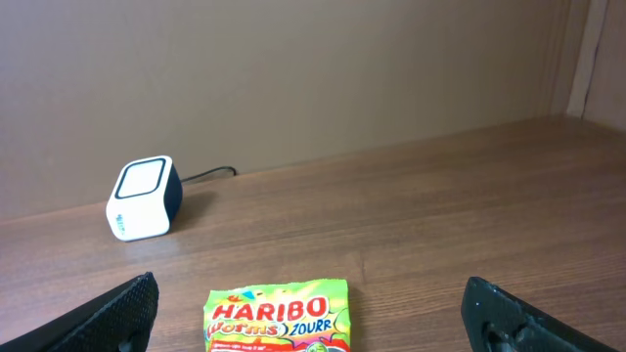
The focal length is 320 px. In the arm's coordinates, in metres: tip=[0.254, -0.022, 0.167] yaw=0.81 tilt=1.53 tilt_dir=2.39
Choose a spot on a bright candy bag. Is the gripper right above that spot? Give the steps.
Bright candy bag: pixel (290, 317)
Spot straight below the gripper: below the image
Gap right in the image ≈ -0.046 m
Gap up in the image ≈ 0.124 m
Image right, in the arm's axes = (cos(yaw), sin(yaw)) = (cos(0.81), sin(0.81)) = (0.689, 0.724)
Image up, in the arm's axes = (-sin(yaw), cos(yaw)) = (-0.724, 0.689)
Move = gap right × image right + gap up × image up = -0.046 × (0.689, 0.724) + 0.124 × (-0.724, 0.689) = (-0.121, 0.052) m
Goal = tip + move = (0.254, -0.022) + (-0.121, 0.052) = (0.133, 0.030) m
Length of the move = √((-0.121)² + 0.052²) = 0.132 m
Lined up (within 0.02 m)? 0.132 ≥ 0.02, so no
